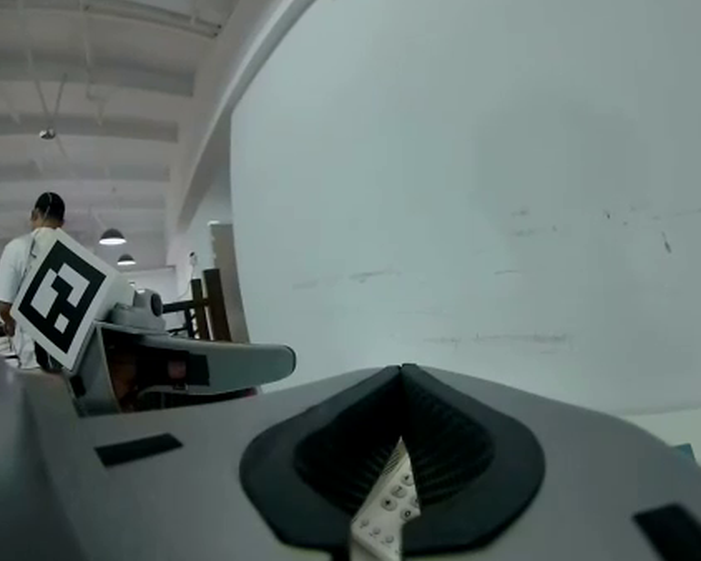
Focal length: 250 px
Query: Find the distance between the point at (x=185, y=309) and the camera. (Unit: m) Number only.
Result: 3.167
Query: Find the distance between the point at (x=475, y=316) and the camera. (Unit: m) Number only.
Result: 0.414
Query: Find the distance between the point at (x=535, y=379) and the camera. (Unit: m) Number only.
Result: 0.344
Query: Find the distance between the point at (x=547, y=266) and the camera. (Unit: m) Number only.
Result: 0.309
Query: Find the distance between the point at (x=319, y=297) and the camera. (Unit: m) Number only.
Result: 0.791
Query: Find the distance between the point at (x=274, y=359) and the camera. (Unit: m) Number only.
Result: 0.161
